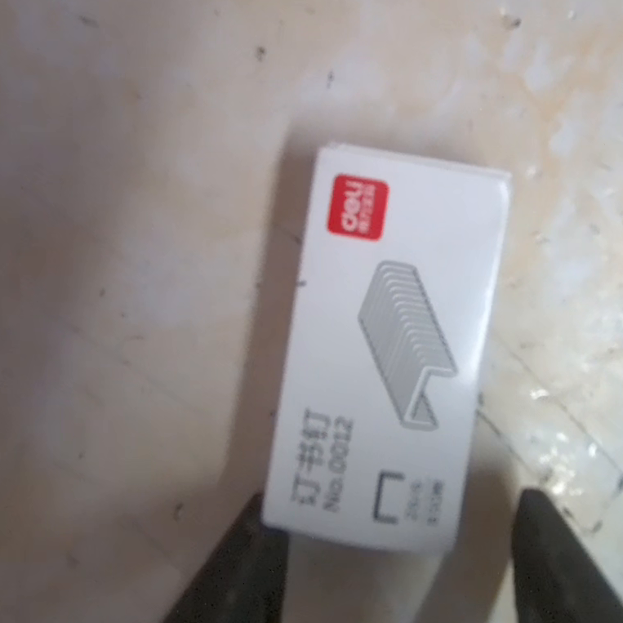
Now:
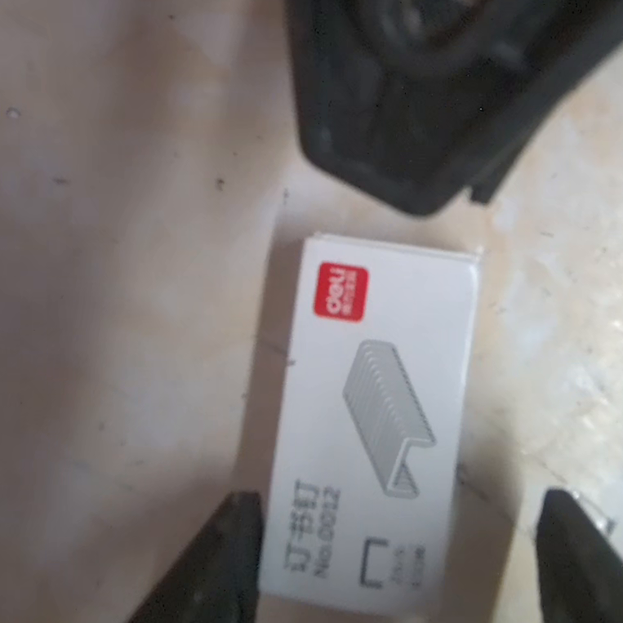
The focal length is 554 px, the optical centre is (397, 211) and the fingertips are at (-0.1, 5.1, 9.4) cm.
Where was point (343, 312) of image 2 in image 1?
[359, 229]
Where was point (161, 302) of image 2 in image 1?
[181, 171]
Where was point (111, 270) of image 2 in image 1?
[131, 127]
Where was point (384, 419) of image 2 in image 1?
[402, 345]
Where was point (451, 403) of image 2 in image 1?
[473, 334]
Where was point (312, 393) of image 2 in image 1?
[323, 315]
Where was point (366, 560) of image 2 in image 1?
[379, 494]
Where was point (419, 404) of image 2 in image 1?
[440, 332]
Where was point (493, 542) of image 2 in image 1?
[506, 486]
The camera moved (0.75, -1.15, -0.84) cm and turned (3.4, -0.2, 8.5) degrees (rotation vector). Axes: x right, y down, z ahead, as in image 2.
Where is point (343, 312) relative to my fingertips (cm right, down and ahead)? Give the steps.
Match in image 1: (359, 229)
Lens distortion: small, but non-square pixels can throw off triangulation
Depth by eye ≈ 9.2 cm
Right of the camera = (x − centre x) × depth ÷ focal length = (343 − 397) × 9.2 ÷ 554 = -0.9 cm
Down from the camera = (y − centre y) × depth ÷ focal length = (312 − 211) × 9.2 ÷ 554 = 1.7 cm
From the fingertips = (right, down, depth) − fingertips = (-0.9, 1.7, 9.2) − (-0.1, 5.1, 9.4) = (-0.8, -3.4, -0.2) cm
Is that point where the fingertips would close? no
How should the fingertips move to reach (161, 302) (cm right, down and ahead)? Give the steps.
Match in image 1: (181, 171)
Lens distortion: small, but non-square pixels can throw off triangulation
Depth by eye ≈ 10.6 cm
Right of the camera = (x − centre x) × depth ÷ focal length = (161 − 397) × 10.6 ÷ 554 = -4.5 cm
Down from the camera = (y − centre y) × depth ÷ focal length = (302 − 211) × 10.6 ÷ 554 = 1.7 cm
From the fingertips = (right, down, depth) − fingertips = (-4.5, 1.7, 10.6) − (-0.1, 5.1, 9.4) = (-4.4, -3.4, 1.2) cm
Is that point where the fingertips would close? no
